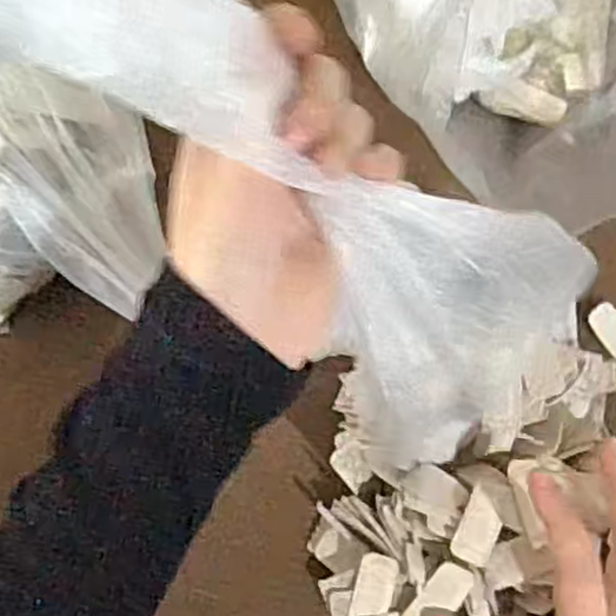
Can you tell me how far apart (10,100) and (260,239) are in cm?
18.6

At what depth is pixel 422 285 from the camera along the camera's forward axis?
1.050 feet

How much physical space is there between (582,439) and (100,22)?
10.55 inches

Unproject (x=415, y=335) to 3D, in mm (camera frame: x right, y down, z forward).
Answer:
(43, 12, 324)

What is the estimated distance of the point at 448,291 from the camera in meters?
0.326

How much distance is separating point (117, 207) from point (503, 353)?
0.191 m

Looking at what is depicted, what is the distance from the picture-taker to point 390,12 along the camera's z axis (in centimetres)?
38.3

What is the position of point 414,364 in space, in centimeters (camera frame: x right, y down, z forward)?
(4.3, 2.4, 32.8)

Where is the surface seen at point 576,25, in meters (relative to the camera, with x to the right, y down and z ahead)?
(0.135, -0.141, 0.419)

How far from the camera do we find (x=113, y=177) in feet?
1.288

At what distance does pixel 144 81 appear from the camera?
0.884 ft

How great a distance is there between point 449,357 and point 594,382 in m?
0.108

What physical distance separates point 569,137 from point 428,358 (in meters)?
0.167

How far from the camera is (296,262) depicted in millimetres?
294

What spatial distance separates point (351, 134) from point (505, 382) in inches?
5.19

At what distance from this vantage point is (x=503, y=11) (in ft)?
1.174

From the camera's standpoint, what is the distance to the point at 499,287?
337mm

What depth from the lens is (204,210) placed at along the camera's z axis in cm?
28.0
